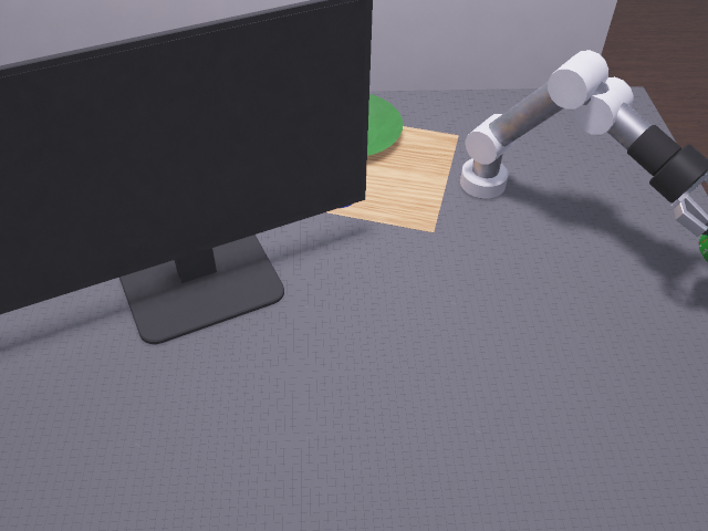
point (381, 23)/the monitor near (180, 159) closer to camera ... monitor near (180, 159)
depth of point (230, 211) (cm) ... 100.7
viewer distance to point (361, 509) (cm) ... 84.6
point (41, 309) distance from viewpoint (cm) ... 104.8
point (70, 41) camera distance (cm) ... 162.7
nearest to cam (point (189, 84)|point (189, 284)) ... point (189, 84)
